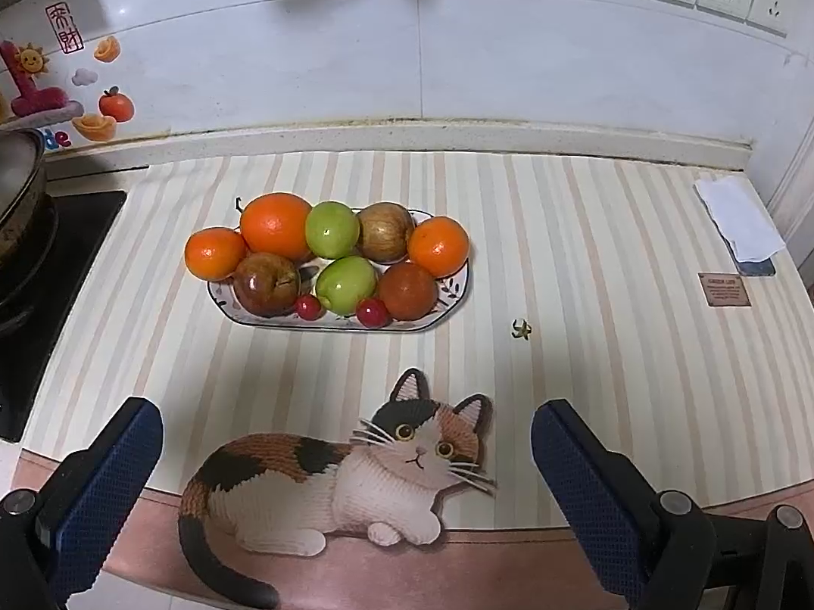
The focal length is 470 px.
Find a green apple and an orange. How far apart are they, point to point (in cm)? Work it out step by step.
Green apple: pixel (350, 278), depth ≈ 44.4 cm
Orange: pixel (438, 244), depth ≈ 45.0 cm
Offset across the image ≈ 9.3 cm
Depth offset = 45.0 - 44.4 = 0.6 cm
Distance = sqrt(offset across the image^2 + depth offset^2) = sqrt(9.3^2 + 0.6^2) = 9.3 cm
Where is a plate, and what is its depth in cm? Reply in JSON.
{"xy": [451, 291], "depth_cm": 46.2}
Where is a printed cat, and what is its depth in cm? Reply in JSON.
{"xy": [279, 493], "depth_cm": 37.7}
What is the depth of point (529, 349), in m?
0.43
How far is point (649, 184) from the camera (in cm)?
55.0
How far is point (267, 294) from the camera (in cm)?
44.5
